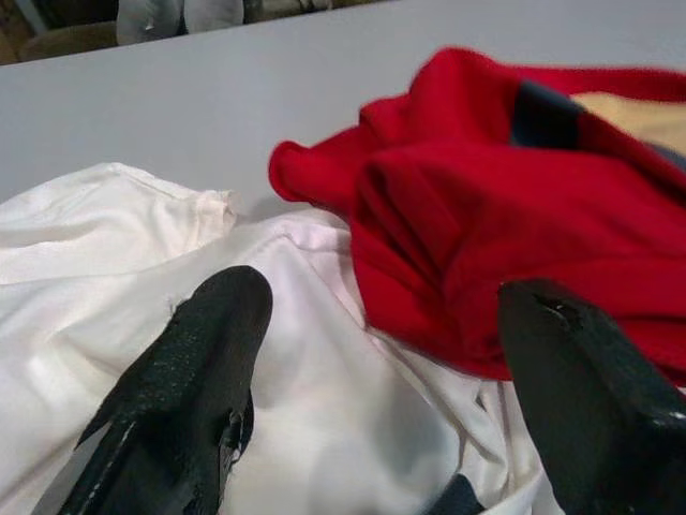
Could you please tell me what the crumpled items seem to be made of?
They seem to be made of soft fabric.

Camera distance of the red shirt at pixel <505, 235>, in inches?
The estimated depth of the red shirt at pixel <505, 235> from the camera is 4.9 inches.

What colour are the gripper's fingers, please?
The gripper's fingers are mostly black.

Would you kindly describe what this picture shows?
The picture shows a crumpled white cloth item and a crumpled red one with dark blue and pale yellow parts on a light grey surface, with two dark gripper fingers in front of them.

